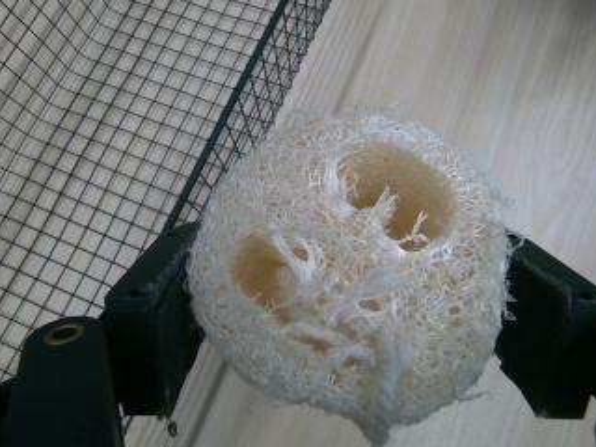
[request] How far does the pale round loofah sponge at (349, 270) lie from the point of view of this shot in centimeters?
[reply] about 6.9 cm
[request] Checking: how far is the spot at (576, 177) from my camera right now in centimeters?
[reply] about 24.2 cm
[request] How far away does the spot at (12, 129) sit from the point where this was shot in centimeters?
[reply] about 26.5 cm
